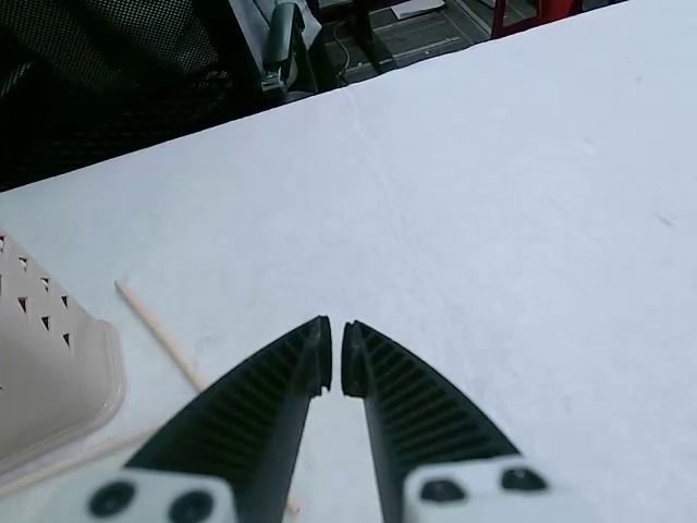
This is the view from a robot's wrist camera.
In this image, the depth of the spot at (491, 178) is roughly 319 millimeters.
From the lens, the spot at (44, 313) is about 225 millimeters away.
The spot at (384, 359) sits 121 millimeters from the camera.
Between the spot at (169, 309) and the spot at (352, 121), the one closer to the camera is the spot at (169, 309).
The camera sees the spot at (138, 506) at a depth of 73 millimeters.
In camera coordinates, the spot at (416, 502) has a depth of 76 millimeters.
